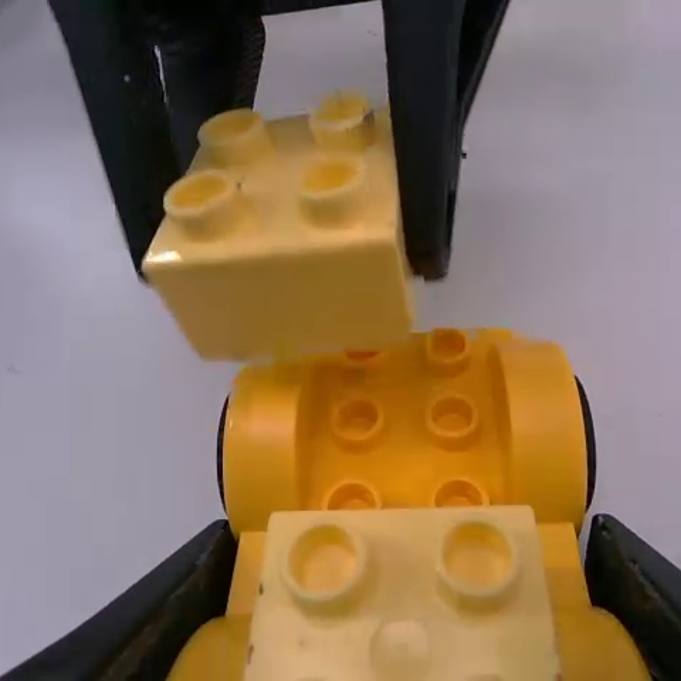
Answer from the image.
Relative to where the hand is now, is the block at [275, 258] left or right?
left

